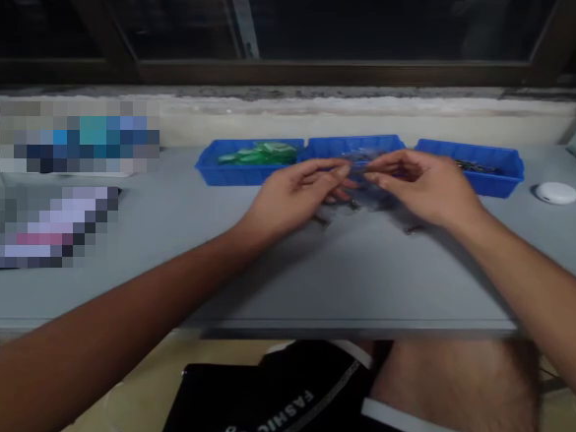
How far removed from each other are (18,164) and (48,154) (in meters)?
0.036

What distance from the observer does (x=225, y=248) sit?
312mm

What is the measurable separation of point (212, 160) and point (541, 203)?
47.0 centimetres

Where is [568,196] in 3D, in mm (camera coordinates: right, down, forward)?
(378, -31, 359)

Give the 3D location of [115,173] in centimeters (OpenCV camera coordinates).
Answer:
(-27.1, -9.3, 54.6)

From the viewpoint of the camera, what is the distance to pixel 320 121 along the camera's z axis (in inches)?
21.44

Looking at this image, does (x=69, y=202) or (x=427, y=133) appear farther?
(x=427, y=133)

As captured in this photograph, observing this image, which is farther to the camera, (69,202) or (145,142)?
(145,142)

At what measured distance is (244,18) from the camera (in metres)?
0.465

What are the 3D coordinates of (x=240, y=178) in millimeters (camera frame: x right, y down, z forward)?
(-66, -73, 463)

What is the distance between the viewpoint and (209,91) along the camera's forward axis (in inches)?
21.55

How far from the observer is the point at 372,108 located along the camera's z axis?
1.675ft

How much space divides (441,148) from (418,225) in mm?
185

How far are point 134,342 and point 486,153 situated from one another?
50.7 centimetres

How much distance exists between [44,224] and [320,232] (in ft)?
1.174

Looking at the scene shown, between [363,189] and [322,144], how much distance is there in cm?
12.8

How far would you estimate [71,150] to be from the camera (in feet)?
1.732

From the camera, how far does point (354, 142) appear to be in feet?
1.575

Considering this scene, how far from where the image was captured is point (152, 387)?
1114mm

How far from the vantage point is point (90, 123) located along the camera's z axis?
528 mm
